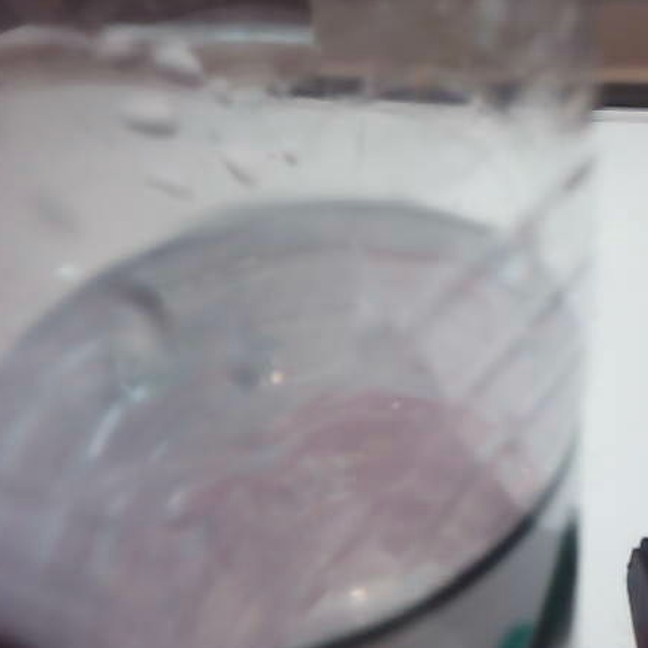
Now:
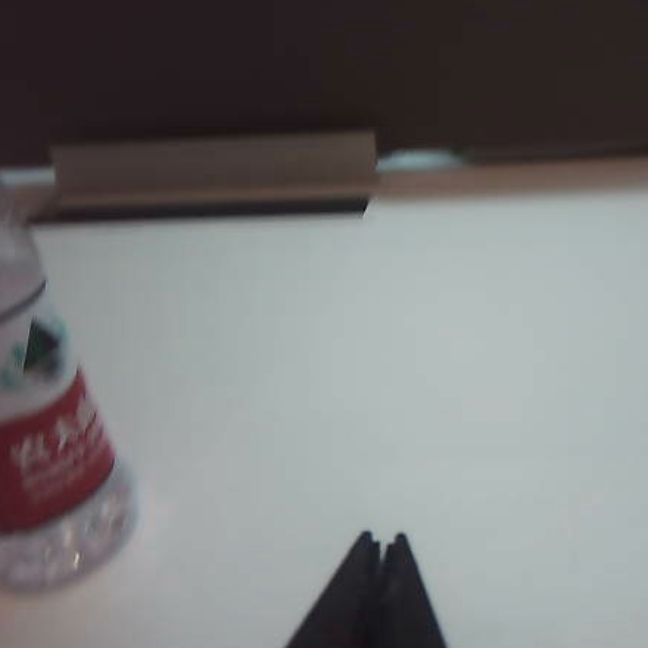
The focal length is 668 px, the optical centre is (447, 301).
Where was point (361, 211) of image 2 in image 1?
out of view
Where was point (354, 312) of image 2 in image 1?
out of view
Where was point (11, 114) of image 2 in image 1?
out of view
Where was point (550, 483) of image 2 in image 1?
out of view
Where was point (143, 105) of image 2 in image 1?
out of view
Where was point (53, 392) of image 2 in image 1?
out of view
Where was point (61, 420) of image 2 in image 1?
out of view
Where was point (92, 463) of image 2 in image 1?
out of view
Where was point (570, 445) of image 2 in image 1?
out of view
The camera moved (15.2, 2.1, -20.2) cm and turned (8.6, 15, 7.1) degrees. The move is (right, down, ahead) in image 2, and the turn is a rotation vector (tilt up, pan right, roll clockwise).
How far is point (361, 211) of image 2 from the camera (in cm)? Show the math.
Same point in image 1: out of view, so can't triangulate
Depth by eye ≈ 65.3 cm
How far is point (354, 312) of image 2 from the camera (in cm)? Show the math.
Same point in image 1: out of view, so can't triangulate
Depth by eye ≈ 48.2 cm
